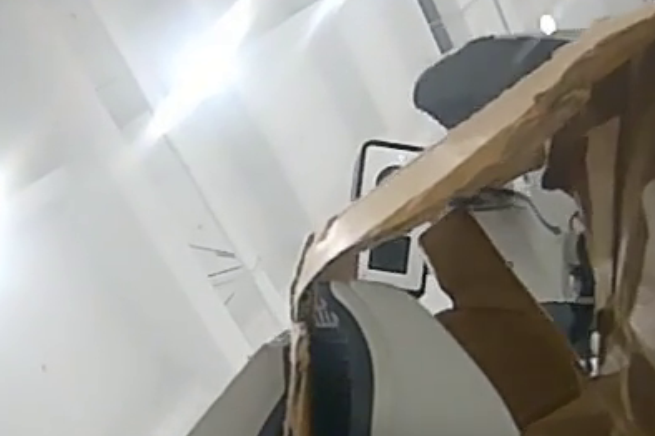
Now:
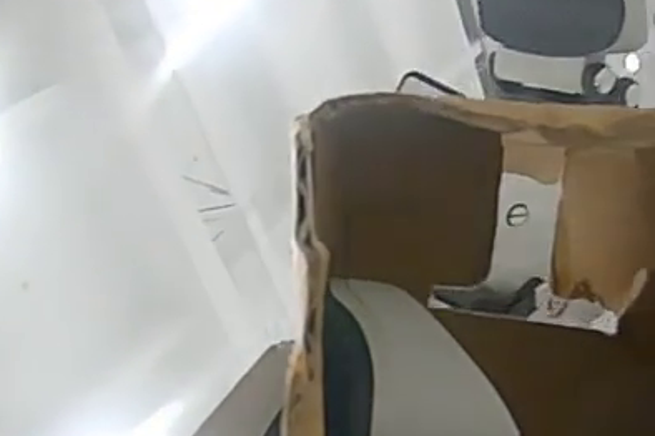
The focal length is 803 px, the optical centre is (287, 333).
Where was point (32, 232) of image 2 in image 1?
[46, 312]
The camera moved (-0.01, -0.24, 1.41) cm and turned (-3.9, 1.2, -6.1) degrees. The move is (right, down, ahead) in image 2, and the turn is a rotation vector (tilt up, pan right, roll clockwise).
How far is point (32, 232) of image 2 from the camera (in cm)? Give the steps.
Same point in image 1: (46, 312)
Lens distortion: small
Without the rotation = (46, 312) rotated by (3.9, -1.2, 6.1) degrees = (33, 230)
Shift in y = 230 − 232 = -2 px, too small to triangulate
Depth by eye ≈ 404.9 cm
